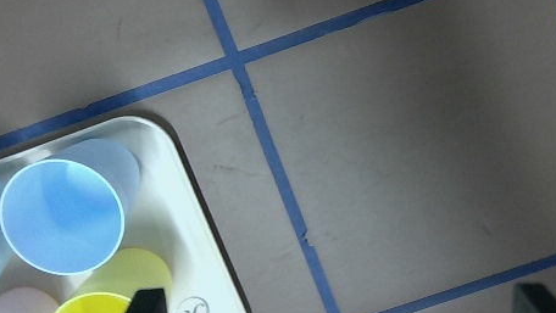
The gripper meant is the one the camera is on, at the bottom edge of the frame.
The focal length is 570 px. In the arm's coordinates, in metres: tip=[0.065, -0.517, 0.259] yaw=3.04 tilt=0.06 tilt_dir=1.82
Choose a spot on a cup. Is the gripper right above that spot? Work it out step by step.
Cup: pixel (65, 206)
Where the gripper would land: (303, 112)
Offset right in the image ~ -0.176 m
Offset up in the image ~ -0.059 m
Image right, in the arm's axes = (cos(yaw), sin(yaw)) = (cos(3.04), sin(3.04)) = (-0.995, 0.101)
Image up, in the arm's axes = (-sin(yaw), cos(yaw)) = (-0.101, -0.995)
Move = offset right * image right + offset up * image up = -0.176 * (-0.995, 0.101) + (-0.059) * (-0.101, -0.995) = (0.181, 0.041) m
Target = tip + move = (0.065, -0.517) + (0.181, 0.041) = (0.246, -0.476) m
Length of the move = sqrt(0.181**2 + 0.041**2) = 0.186 m
Lined up (within 0.02 m)? 0.186 >= 0.02, so no
